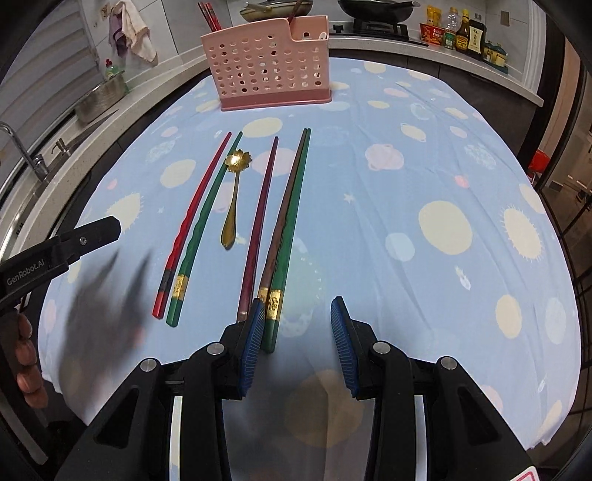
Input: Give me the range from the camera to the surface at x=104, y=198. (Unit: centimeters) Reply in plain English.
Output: The surface at x=104, y=198 appears at a camera distance of 23.9 centimeters.
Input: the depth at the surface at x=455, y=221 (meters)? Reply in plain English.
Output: Measured from the camera, the surface at x=455, y=221 is 0.161 meters away.
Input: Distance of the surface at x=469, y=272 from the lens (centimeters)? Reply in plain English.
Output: The surface at x=469, y=272 has a depth from the camera of 13.6 centimeters.
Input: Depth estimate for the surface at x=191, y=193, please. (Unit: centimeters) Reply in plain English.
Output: The range from the camera to the surface at x=191, y=193 is 21.2 centimeters.
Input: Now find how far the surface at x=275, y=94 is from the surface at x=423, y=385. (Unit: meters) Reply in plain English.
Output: The segment joining the surface at x=423, y=385 and the surface at x=275, y=94 has a length of 0.371 meters.
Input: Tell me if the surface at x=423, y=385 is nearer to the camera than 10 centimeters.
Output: Yes.
